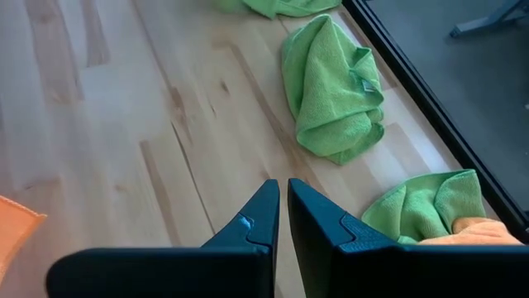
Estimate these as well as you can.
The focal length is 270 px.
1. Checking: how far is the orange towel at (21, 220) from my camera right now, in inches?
Roughly 9.3 inches
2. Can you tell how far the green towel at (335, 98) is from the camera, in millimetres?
Roughly 341 millimetres
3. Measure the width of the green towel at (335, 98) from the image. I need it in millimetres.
Roughly 136 millimetres
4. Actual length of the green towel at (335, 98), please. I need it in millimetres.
Roughly 193 millimetres
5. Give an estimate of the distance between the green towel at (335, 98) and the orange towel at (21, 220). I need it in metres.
Roughly 0.349 metres
